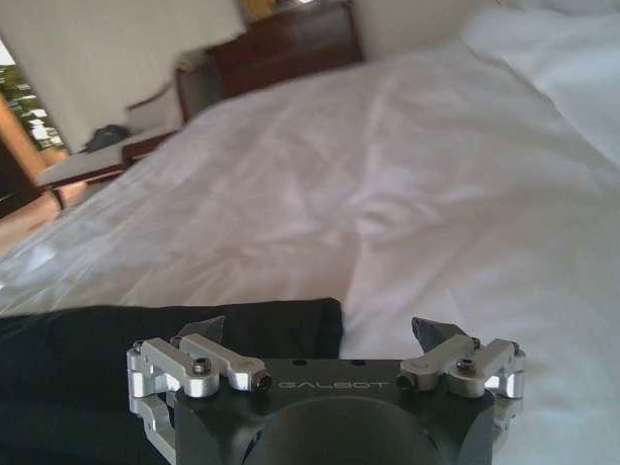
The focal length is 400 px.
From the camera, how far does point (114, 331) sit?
1.248 feet

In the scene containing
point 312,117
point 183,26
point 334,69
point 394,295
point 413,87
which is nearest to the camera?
point 394,295

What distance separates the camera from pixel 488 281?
315 millimetres

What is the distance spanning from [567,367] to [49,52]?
183.59 inches

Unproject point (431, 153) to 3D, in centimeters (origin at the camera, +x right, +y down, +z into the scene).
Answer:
(16.5, -10.8, 54.7)

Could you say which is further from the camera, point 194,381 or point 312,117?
point 312,117

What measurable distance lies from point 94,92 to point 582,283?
14.469 feet

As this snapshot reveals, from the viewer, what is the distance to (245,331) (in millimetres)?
328

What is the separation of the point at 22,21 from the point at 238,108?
11.669 ft

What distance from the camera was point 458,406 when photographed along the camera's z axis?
0.113 metres

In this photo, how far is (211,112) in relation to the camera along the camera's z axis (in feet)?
5.000

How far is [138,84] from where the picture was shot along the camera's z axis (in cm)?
367.1

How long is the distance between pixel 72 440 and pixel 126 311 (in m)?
0.127

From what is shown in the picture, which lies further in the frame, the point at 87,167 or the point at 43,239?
the point at 87,167

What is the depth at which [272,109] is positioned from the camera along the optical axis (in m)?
1.170

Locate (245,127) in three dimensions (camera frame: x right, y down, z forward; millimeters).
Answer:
(-170, -278, 1046)

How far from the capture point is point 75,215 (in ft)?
2.775

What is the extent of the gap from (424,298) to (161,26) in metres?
3.820

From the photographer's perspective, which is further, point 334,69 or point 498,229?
point 334,69

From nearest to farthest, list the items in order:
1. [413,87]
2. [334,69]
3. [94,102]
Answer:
[413,87]
[334,69]
[94,102]

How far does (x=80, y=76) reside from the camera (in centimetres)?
372.9

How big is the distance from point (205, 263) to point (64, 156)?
4.616m

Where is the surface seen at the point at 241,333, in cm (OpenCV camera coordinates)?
(-5.7, 8.4, 32.7)
